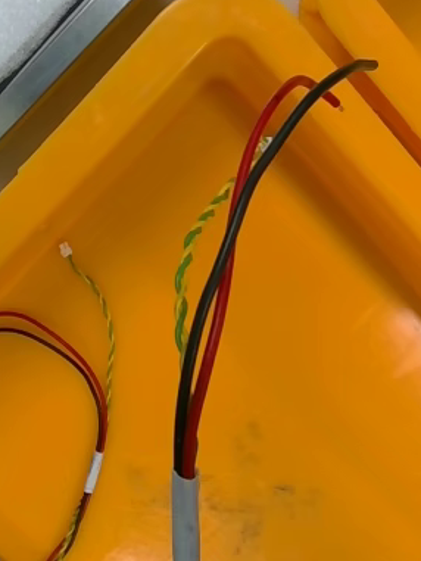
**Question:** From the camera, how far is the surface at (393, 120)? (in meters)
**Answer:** 0.186 meters.

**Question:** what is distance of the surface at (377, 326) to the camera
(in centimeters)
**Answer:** 26.7 centimeters.

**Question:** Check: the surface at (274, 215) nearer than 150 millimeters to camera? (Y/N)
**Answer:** N.

